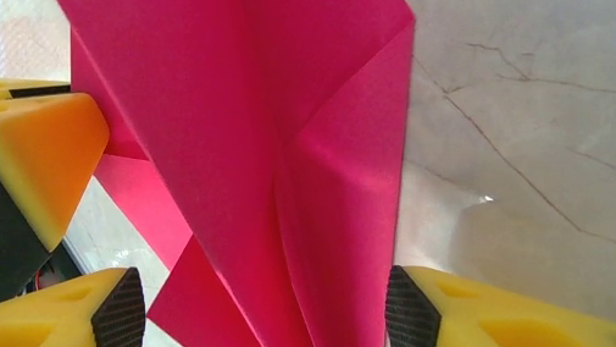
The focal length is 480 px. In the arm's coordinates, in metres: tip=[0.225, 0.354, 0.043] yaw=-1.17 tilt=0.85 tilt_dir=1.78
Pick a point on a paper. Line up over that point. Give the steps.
Paper: pixel (242, 28)
Where the gripper would land: (354, 237)
Error right in the picture ~ -0.031 m
Error up in the picture ~ 0.046 m
Picture right, in the arm's axes = (cos(yaw), sin(yaw)) = (cos(-1.17), sin(-1.17)) = (0.390, -0.921)
Picture up, in the arm's axes = (-sin(yaw), cos(yaw)) = (0.921, 0.390)
Move = error right * picture right + error up * picture up = -0.031 * (0.390, -0.921) + 0.046 * (0.921, 0.390) = (0.030, 0.046) m
Goal = tip + move = (0.225, 0.354) + (0.030, 0.046) = (0.255, 0.400) m
Distance to move = sqrt(0.030**2 + 0.046**2) = 0.055 m
Already lined up (within 0.02 m)? 0.055 >= 0.02, so no
